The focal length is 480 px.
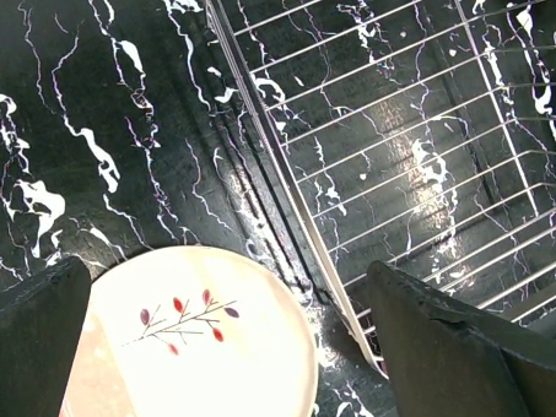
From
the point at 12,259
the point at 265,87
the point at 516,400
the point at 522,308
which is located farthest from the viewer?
the point at 522,308

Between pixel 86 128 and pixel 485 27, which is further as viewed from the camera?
pixel 485 27

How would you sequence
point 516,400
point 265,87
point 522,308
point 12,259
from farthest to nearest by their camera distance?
point 522,308, point 265,87, point 12,259, point 516,400

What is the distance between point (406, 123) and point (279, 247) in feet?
0.502

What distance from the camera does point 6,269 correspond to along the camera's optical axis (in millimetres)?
336

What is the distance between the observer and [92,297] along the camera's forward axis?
0.344 meters

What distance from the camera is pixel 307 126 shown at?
395 millimetres

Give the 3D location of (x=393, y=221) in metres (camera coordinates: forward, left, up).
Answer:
(0.419, -0.098, -0.011)

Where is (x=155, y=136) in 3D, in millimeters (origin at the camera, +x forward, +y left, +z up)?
(362, 95, 55)

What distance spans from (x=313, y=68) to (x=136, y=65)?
14.2cm

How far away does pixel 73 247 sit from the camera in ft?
1.143

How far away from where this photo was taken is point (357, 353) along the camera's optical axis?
0.415 m

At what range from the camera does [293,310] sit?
38.6cm

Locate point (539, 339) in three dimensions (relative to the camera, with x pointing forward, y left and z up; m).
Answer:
(0.094, -0.049, -0.025)

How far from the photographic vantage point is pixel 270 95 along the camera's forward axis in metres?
0.385

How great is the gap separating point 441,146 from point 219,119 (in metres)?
0.196

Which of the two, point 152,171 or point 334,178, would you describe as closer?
point 152,171

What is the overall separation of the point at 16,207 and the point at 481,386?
1.114 ft

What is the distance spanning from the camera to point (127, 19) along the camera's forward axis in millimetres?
352

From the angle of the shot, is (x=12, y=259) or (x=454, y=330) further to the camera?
(x=12, y=259)

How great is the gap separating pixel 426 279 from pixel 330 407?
0.137m

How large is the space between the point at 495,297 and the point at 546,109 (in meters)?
0.178

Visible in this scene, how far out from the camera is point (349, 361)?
41.3 centimetres
